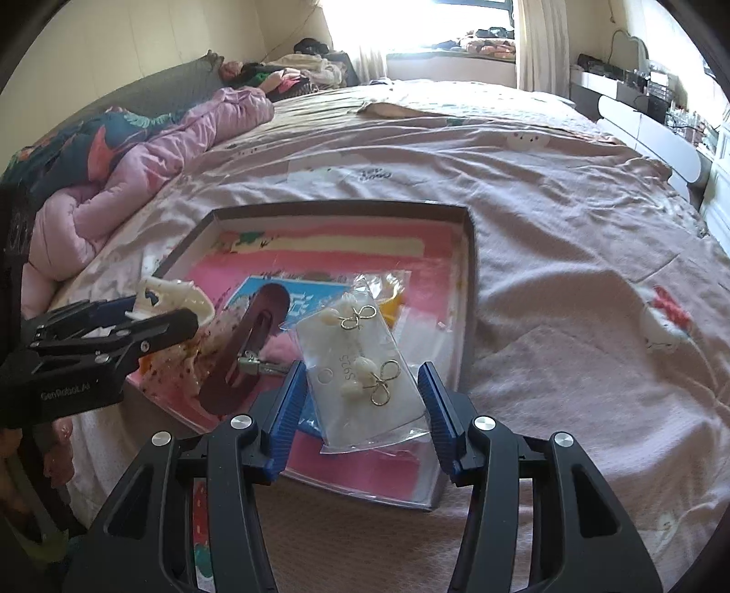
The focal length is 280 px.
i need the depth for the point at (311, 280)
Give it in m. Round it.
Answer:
I'd say 0.24 m.
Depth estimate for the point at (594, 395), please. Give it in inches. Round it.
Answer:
Around 5 in.
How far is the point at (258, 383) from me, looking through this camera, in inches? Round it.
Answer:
The camera is 7 in from the point at (258, 383).
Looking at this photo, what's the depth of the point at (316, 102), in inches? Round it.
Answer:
It's 42 in away.
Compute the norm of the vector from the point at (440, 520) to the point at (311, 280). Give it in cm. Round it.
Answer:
~21 cm
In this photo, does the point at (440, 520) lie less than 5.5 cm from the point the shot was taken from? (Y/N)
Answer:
N.
